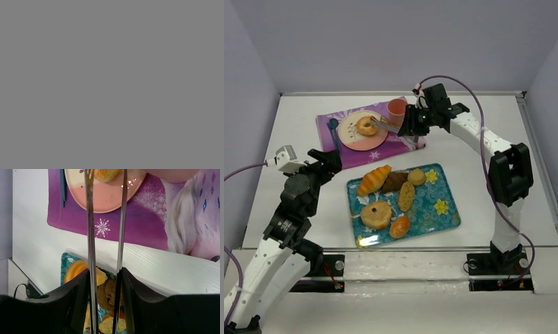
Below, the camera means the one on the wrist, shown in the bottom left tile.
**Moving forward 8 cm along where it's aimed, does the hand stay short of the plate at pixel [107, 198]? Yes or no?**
yes

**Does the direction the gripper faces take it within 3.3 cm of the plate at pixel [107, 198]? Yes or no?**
yes

